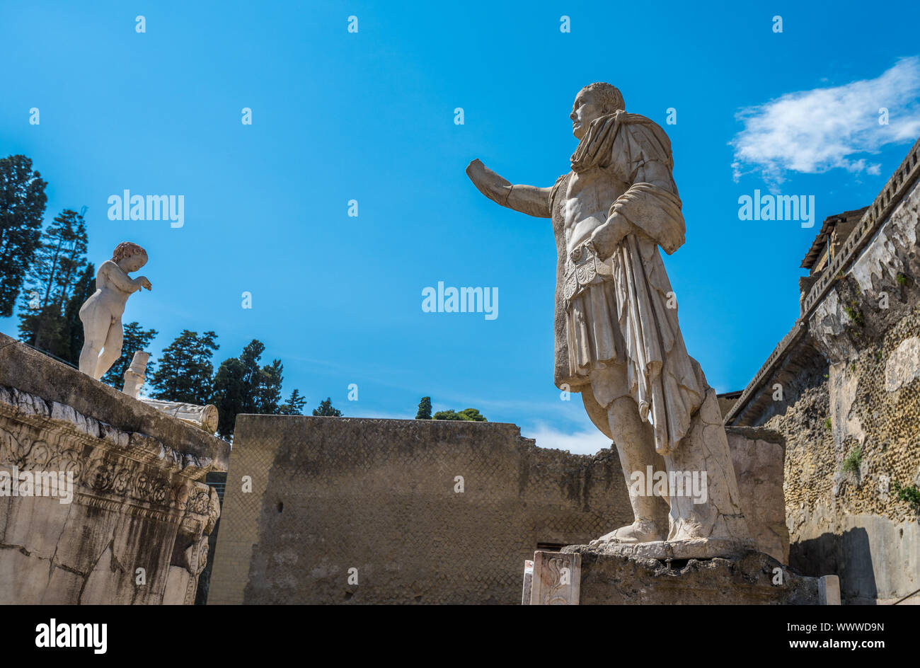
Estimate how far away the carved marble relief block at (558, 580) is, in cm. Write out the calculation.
Edge pixels: (555, 551), (555, 604)
True size ~ 22.7 cm
Size in the image = 604 - 551 = 53 px
Focal length ~ 740 px
Depth = focal length * true size / size in the image = 740 * 22.7 / 53 = 316.9 cm
